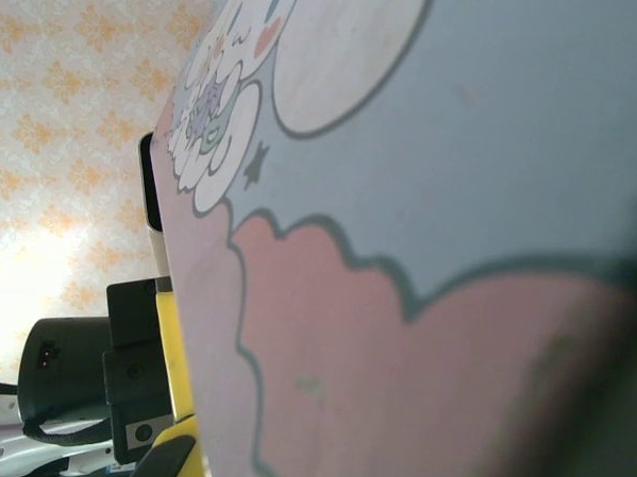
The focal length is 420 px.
Figure out whether the spot at 34,384 or the spot at 69,209 is nearer the camera.
Answer: the spot at 34,384
Determine whether the spot at 86,73 or the spot at 135,330 is closer to the camera.
Answer: the spot at 135,330
From where the camera stands, is the spot at 39,124 or the spot at 80,297 closer?
Answer: the spot at 39,124
What's the camera depth reading for the spot at 37,473? Answer in cm.
Answer: 38.5 cm
Find the distance between the spot at 80,297 and the spot at 37,473. Answer in cm.
Answer: 40.7 cm
Estimate the distance that separates the spot at 135,330 and the spot at 69,209. Answer in cm.
Answer: 62.1 cm
